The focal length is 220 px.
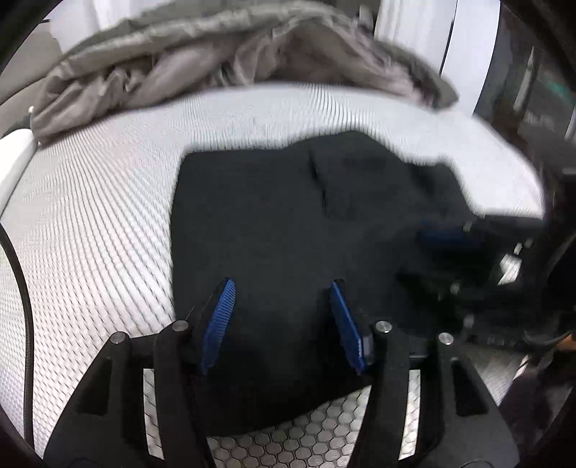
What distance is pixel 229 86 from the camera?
459 mm

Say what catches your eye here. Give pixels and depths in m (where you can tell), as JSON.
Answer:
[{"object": "white honeycomb mattress", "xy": [94, 230]}, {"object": "crumpled grey duvet", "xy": [230, 61], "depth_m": 0.403}, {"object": "black pants", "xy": [288, 223]}]

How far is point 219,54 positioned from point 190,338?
1.843 feet

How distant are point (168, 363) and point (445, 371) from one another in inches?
3.55

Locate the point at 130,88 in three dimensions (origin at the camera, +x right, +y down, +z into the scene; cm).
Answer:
(-35.6, -33.2, 34.4)

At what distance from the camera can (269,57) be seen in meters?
0.424

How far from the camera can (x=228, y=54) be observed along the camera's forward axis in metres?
0.389

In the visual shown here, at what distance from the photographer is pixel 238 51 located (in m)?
0.391

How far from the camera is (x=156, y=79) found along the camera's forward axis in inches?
14.06

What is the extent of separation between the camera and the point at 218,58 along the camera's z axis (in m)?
0.384

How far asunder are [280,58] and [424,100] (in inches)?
22.38

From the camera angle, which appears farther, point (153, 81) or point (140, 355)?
point (153, 81)

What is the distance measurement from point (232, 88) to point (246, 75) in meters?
0.049

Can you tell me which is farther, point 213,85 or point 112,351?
point 213,85

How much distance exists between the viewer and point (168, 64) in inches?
13.68

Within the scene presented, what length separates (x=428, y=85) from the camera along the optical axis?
58.8cm

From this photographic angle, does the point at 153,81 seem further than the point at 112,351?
Yes

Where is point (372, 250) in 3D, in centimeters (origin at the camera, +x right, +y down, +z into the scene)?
(6.6, 1.4, 15.4)
